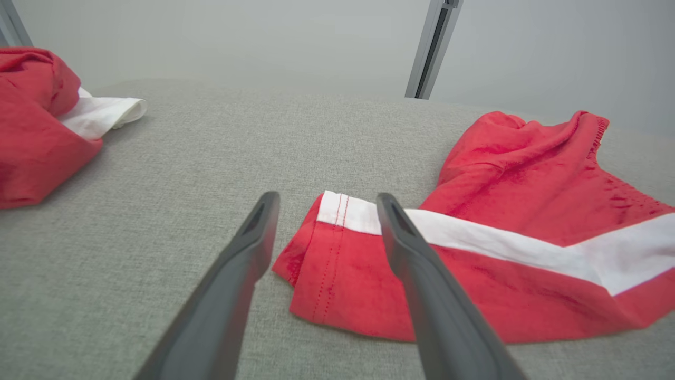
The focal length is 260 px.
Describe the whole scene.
Red cloth with a white band lies crumpled on a grey, fabric-like surface, and more red and white cloth is at the left edge. Dark gripper fingers reach in from the bottom of the view. Behind the surface is a pale, plain background with a metal post at the top.
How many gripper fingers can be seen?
Two
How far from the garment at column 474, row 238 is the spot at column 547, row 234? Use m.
approx 0.075 meters
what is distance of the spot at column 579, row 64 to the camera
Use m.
Depth: 0.623 meters.
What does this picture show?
Red and white cloth items lie on a grey surface in front of a robot gripper.
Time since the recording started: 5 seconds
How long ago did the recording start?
5 seconds
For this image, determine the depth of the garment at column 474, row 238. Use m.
It's 0.144 meters away.
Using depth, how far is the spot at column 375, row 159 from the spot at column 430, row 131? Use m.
Best guess: 0.099 meters.
